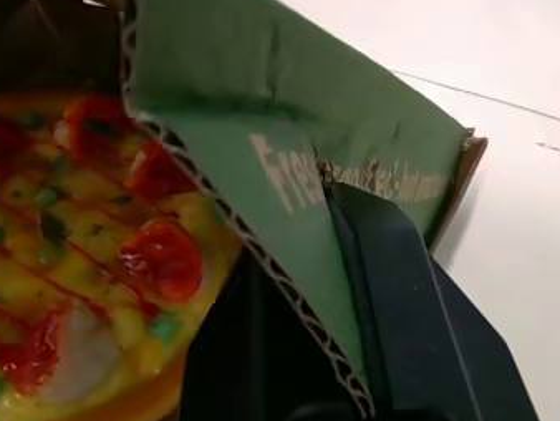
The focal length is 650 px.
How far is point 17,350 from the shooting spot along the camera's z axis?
0.569 feet

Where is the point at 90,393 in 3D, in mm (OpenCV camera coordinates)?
(-49, 47, 172)

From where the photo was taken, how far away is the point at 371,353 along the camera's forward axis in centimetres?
6.3

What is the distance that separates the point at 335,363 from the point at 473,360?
0.044 ft

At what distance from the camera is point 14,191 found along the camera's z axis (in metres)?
0.21

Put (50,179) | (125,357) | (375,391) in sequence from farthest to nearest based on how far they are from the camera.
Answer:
(50,179), (125,357), (375,391)

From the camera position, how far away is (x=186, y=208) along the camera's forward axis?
208 millimetres

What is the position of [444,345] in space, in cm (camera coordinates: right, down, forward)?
(1.6, 1.3, 6.4)

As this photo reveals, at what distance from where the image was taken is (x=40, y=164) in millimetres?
225

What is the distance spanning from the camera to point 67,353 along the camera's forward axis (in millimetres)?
172

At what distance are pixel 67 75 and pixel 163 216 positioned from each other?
0.355ft

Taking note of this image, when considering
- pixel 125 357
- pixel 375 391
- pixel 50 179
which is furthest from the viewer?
pixel 50 179

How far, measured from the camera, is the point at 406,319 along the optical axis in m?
0.07

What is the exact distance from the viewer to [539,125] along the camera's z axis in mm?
289

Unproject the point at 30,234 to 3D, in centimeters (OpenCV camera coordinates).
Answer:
(-7.8, 0.7, 20.3)

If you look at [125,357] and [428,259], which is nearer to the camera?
[428,259]

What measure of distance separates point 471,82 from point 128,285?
7.87 inches

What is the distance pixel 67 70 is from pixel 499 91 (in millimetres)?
198

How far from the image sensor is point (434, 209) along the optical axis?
0.693 feet

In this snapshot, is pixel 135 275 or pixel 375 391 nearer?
pixel 375 391

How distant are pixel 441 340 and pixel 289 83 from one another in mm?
34

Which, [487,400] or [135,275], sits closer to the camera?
[487,400]

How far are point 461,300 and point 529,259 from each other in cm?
18.1
